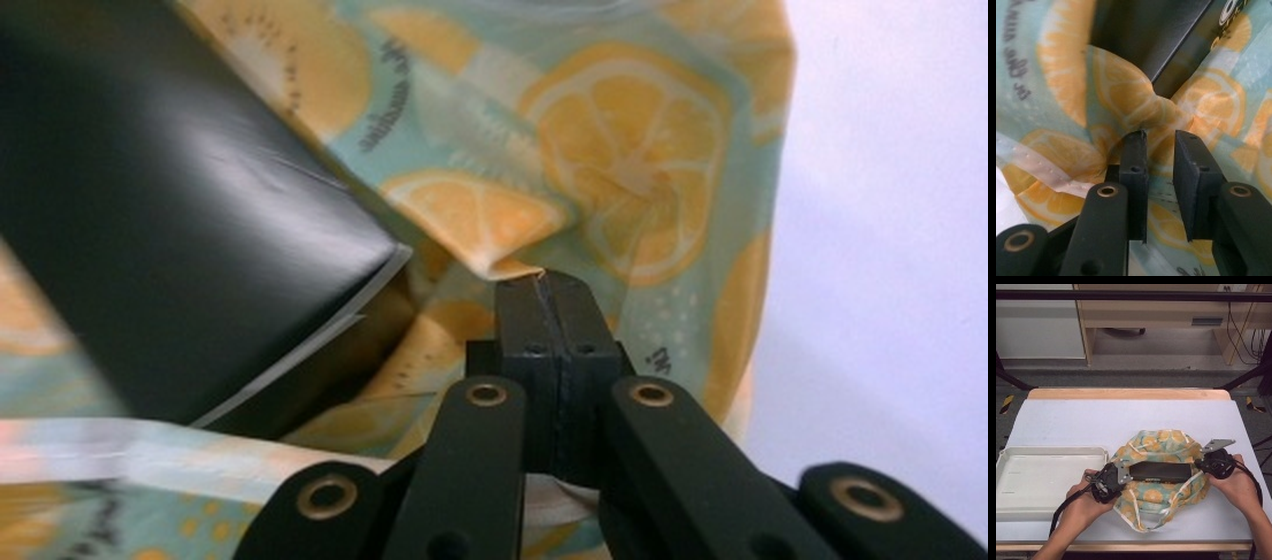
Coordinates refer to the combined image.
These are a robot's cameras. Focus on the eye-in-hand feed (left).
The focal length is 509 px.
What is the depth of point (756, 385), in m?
0.138
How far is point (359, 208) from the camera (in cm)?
9.0
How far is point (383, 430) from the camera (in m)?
0.099
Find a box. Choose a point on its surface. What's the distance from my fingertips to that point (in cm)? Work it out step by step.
Where the fingertips would meet: at (532, 308), depth ≈ 11.2 cm
Box: at (176, 235), depth ≈ 8.4 cm
Ahead = object depth - fingertip depth = 8.4 - 11.2 = -2.8 cm
Right of the fingertips ≈ -6.2 cm
Down from the fingertips ≈ -1.4 cm
Straight-line distance = sqrt(ahead^2 + right^2 + down^2) = sqrt((-2.8)^2 + (-6.2)^2 + (-1.4)^2) = 6.9 cm
